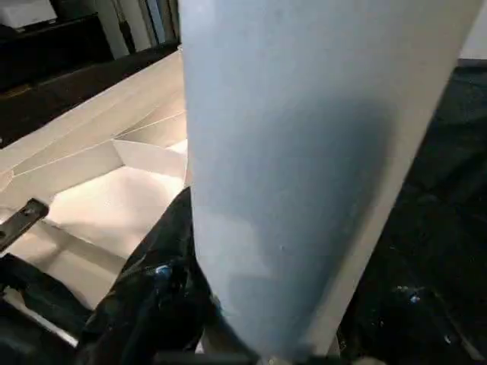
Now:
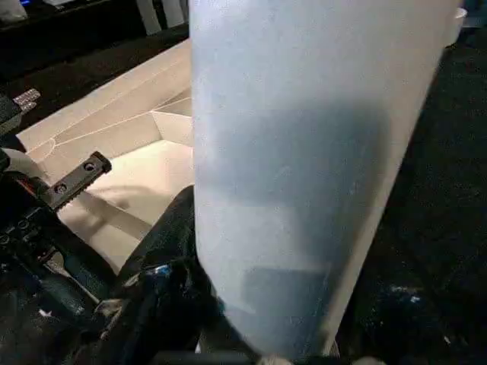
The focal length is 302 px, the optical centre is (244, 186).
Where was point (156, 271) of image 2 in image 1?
on the gripper
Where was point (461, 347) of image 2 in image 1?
on the gripper
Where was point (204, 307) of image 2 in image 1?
on the gripper
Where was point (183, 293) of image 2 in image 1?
on the gripper
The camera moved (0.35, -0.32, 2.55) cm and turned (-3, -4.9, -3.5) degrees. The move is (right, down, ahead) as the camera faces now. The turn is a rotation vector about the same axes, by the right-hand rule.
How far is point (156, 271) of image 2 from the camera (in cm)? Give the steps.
In image 1: it moves with the camera, so can't triangulate
Depth by eye ≈ 6.7 cm
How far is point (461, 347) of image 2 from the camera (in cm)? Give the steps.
In image 1: it moves with the camera, so can't triangulate
Depth by eye ≈ 5.4 cm
